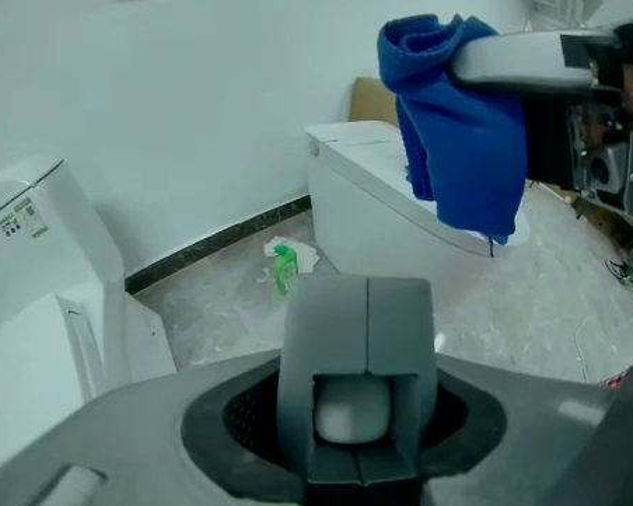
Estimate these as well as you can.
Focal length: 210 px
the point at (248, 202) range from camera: 87.7 centimeters
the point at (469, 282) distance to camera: 42.0 centimeters
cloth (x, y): (458, 126)
